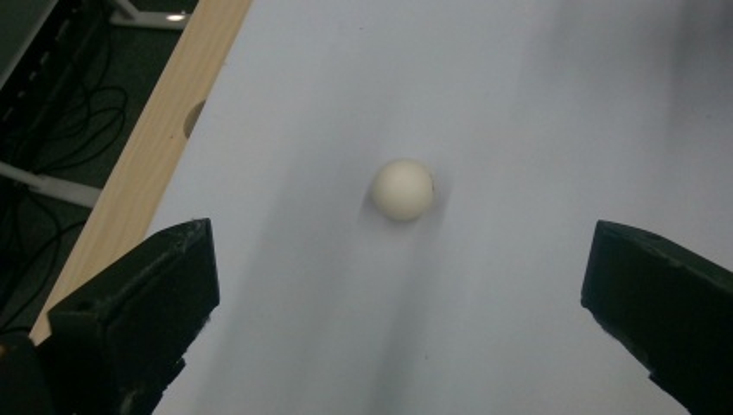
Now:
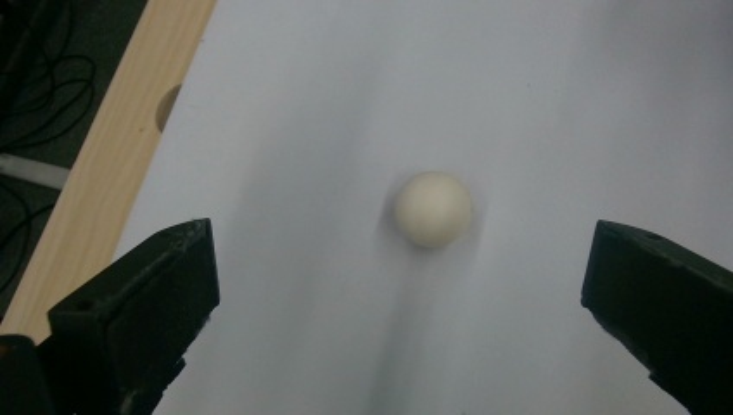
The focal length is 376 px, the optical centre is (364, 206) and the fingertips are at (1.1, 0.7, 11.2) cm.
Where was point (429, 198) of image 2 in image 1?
[398, 179]
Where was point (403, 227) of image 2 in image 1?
[379, 205]
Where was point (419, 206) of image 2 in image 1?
[390, 185]
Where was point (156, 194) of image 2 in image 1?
[181, 189]
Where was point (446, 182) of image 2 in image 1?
[414, 167]
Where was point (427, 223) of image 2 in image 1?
[397, 199]
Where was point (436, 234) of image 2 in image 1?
[404, 207]
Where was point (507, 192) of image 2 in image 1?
[469, 180]
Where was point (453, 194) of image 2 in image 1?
[419, 177]
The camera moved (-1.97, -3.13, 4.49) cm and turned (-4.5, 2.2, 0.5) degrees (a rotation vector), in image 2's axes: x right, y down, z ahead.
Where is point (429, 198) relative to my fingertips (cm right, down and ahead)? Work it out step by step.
In image 1: (398, 179)
Lens distortion: small
Without the rotation = (398, 179) rotated by (4.5, -2.2, -0.5) degrees = (383, 149)
Disparity in y = 149 - 198 = -49 px
Pixels from centre = 149 - 206 = -57 px
Depth = (focal length · move down - pixels from centre · move ahead) / disparity = (376 · (-3.13) - (-57) · 4.49) / (-49) = (-1176.88 - (-255.93)) / (-49) = -920.95 / (-49) = 18.8 cm
Right of the camera = (x - centre x) · depth / focal length = (429 - 364) · 18.8 / 376 = 3.2 cm
Down from the camera = (y - centre y) · depth / focal length = (198 - 206) · 18.8 / 376 = -0.4 cm
Offset = (right, down, depth) - fingertips = (3.2, -0.4, 18.8) - (1.1, 0.7, 11.2) = (2.1, -1.1, 7.6) cm
Between the fingers? no
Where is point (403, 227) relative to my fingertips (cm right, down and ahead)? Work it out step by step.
In image 1: (379, 205)
Lens distortion: small
Without the rotation = (379, 205) rotated by (4.5, -2.2, -0.5) degrees = (364, 175)
Disparity in y = 175 - 227 = -52 px
Pixels from centre = 175 - 206 = -31 px
Depth = (focal length · move down - pixels from centre · move ahead) / disparity = (376 · (-3.13) - (-31) · 4.49) / (-52) = (-1176.88 - (-139.19)) / (-52) = -1037.69 / (-52) = 20.0 cm
Right of the camera = (x - centre x) · depth / focal length = (403 - 364) · 20.0 / 376 = 2.1 cm
Down from the camera = (y - centre y) · depth / focal length = (227 - 206) · 20.0 / 376 = 1.1 cm
Offset = (right, down, depth) - fingertips = (2.1, 1.1, 20.0) - (1.1, 0.7, 11.2) = (1.0, 0.4, 8.8) cm
Between the fingers? no
